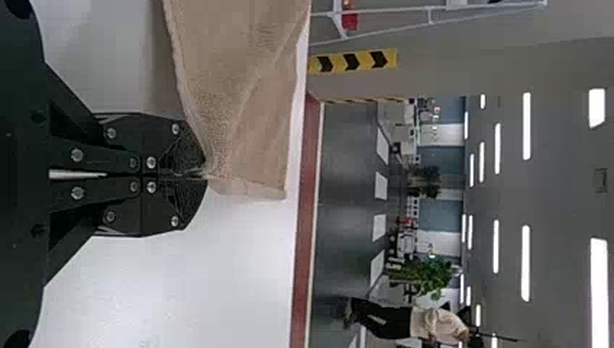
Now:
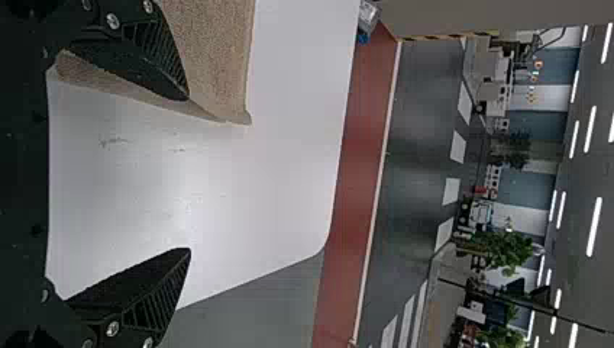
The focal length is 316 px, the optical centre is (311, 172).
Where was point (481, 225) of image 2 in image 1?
[408, 255]
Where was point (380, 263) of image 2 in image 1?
[321, 310]
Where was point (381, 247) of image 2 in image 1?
[321, 294]
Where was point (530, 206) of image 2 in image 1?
[447, 230]
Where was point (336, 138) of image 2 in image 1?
[290, 271]
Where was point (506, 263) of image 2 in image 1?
[433, 287]
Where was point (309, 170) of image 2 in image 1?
[272, 310]
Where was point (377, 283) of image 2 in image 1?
[320, 332]
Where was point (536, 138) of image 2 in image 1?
[443, 170]
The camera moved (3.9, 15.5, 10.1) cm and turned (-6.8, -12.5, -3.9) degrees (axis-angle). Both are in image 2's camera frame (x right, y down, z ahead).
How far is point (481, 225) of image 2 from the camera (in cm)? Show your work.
Match in image 1: (408, 255)
Lens distortion: small
With the camera's turn undone = (408, 255) rotated by (6.8, 12.5, 3.9) degrees = (481, 231)
Shift in y = 231 - 225 = 6 px, too small to triangulate
Depth by eye: about 825.8 cm
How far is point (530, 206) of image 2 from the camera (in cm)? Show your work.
Match in image 1: (447, 230)
Lens distortion: small
With the camera's turn undone = (447, 230) rotated by (6.8, 12.5, 3.9) degrees = (532, 209)
Shift in y = 209 - 206 = 3 px, too small to triangulate
Depth by eye: about 1171.9 cm
